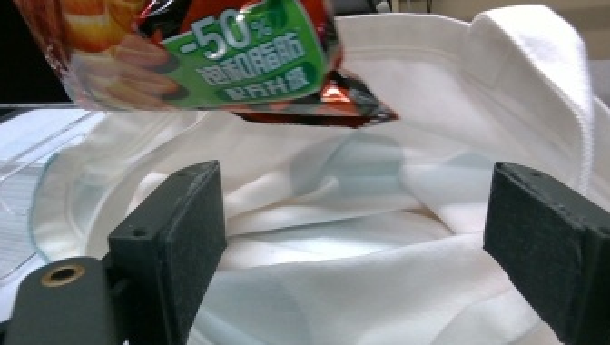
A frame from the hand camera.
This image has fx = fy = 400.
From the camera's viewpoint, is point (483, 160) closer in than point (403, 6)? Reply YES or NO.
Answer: YES
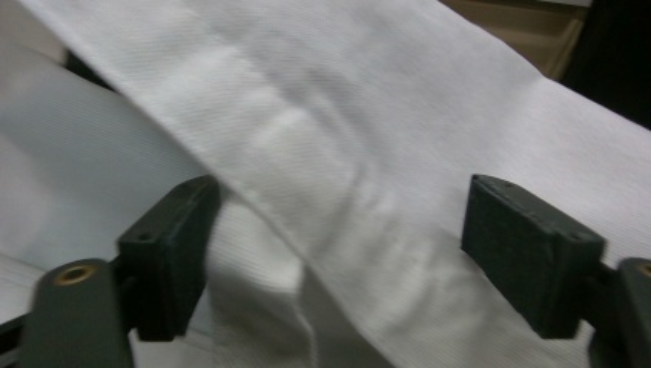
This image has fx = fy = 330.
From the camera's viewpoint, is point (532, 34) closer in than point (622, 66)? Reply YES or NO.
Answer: NO
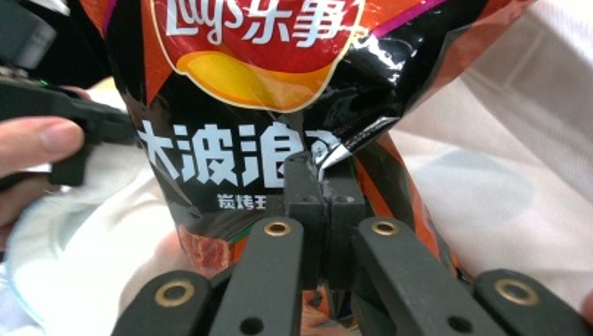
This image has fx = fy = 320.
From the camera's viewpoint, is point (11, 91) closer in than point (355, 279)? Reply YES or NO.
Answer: NO
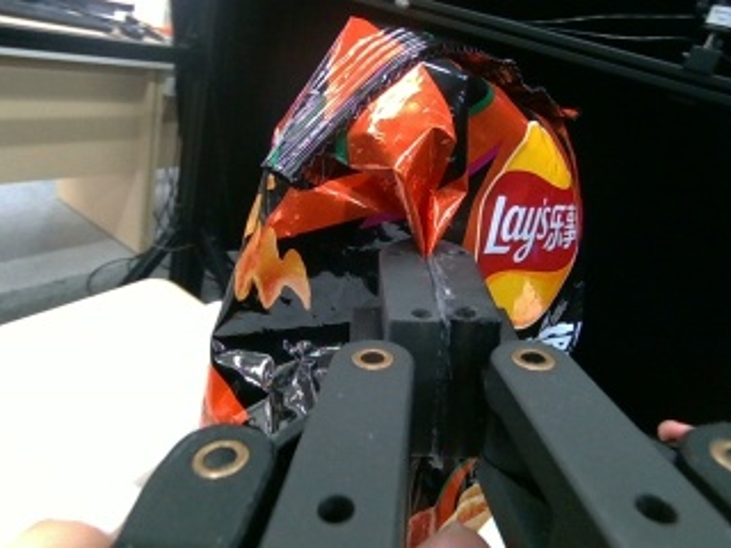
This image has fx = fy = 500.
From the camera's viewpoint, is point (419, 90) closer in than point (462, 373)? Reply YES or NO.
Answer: NO
